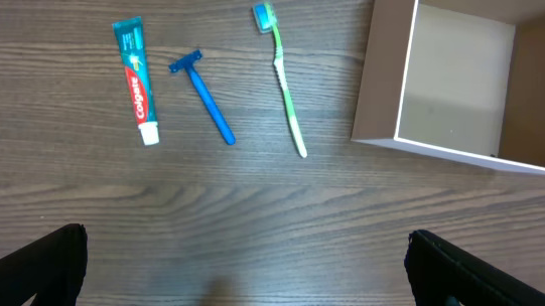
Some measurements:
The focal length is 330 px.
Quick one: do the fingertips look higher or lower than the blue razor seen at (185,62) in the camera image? Lower
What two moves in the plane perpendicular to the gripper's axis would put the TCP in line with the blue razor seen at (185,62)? Left 7.1 centimeters and down 2.7 centimeters
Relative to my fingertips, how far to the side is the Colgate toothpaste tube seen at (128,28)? Left 13.7 centimeters
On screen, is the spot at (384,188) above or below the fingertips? Above
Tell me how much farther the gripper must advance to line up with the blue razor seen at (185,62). About 29.1 centimeters
